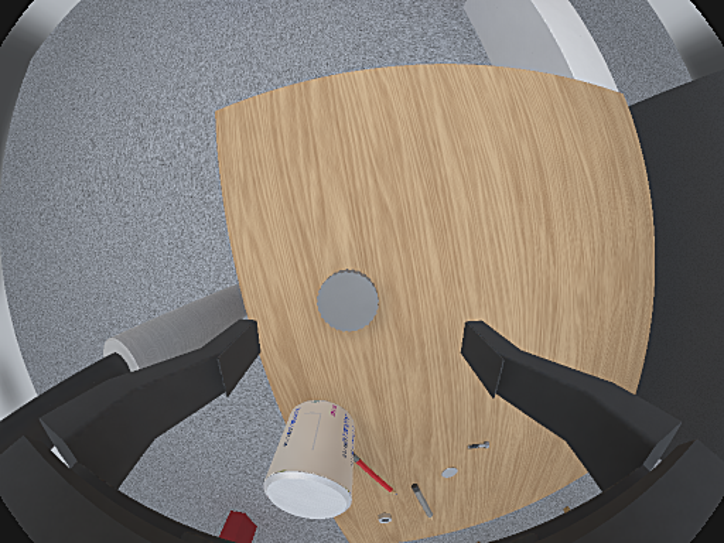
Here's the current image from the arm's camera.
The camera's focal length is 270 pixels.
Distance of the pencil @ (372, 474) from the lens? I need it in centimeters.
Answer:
26.7 centimeters.
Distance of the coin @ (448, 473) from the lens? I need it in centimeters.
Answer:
27.5 centimeters.
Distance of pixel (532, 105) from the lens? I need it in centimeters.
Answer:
21.6 centimeters.
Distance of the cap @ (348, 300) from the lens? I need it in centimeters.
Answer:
22.5 centimeters.
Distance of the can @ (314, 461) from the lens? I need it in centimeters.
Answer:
16.7 centimeters.
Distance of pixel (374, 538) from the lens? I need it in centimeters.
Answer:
30.4 centimeters.
